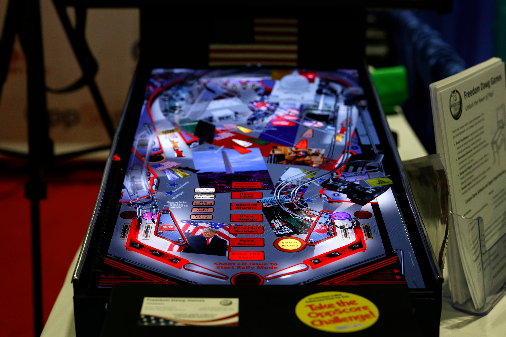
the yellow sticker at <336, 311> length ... 3.0 inches.
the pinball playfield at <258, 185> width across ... 11.8 inches.
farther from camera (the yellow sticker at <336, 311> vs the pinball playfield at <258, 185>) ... The pinball playfield.
